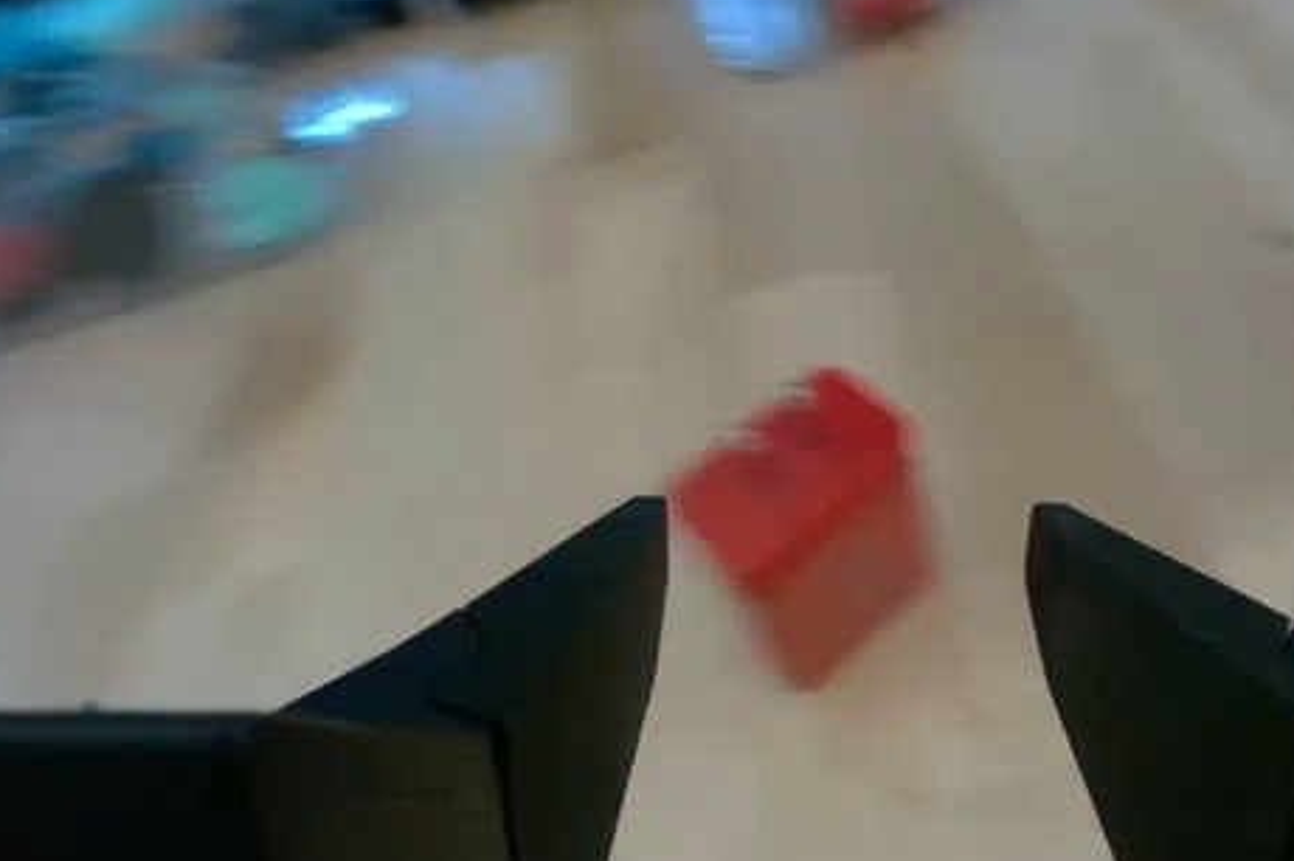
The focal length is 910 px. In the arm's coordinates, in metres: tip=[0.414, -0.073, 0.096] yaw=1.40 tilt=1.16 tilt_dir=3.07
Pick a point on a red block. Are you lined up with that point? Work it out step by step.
Red block: at (797, 502)
Spot straight below the gripper: (932, 835)
Offset right in the image ≈ -0.013 m
Offset up in the image ≈ 0.041 m
Image right, in the arm's axes = (cos(yaw), sin(yaw)) = (cos(1.40), sin(1.40)) = (0.170, 0.985)
Image up, in the arm's axes = (-sin(yaw), cos(yaw)) = (-0.985, 0.170)
Move = offset right * image right + offset up * image up = -0.013 * (0.170, 0.985) + 0.041 * (-0.985, 0.170) = (-0.043, -0.006) m
New position = tip + move = (0.414, -0.073) + (-0.043, -0.006) = (0.371, -0.079) m
Distance to move = sqrt((-0.043)^2 + (-0.006)^2) = 0.043 m
Lined up (within 0.02 m)? 0.043 >= 0.02, so no
